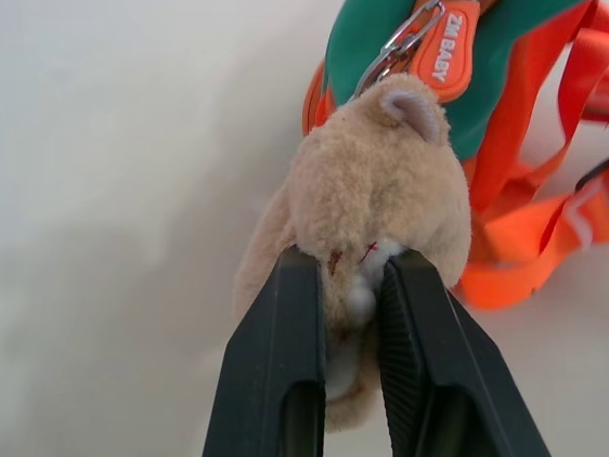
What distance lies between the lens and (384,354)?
0.08 metres

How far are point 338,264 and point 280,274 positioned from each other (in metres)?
0.01

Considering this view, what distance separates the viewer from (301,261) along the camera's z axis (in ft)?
0.25

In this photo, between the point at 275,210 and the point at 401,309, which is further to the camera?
the point at 275,210

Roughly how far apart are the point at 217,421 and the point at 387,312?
3.4 cm

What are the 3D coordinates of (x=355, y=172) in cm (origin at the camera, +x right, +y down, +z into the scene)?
(1.0, -1.1, 8.6)

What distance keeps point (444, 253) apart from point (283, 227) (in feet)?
0.12

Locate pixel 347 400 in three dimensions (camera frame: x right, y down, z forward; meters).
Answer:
(0.009, 0.034, 0.085)

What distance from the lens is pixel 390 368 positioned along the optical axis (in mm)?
73

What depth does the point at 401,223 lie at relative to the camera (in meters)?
0.09

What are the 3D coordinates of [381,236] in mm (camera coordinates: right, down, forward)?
(15, 2, 84)

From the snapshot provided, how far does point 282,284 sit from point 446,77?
7.9 cm

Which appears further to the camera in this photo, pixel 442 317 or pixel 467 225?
pixel 467 225

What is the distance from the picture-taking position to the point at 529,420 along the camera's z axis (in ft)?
0.19

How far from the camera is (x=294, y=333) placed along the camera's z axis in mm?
64

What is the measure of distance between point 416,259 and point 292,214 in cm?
2.8

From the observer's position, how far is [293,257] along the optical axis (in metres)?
0.08

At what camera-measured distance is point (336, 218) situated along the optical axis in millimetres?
82

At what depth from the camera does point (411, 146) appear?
0.297 feet

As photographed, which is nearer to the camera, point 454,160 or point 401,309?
point 401,309
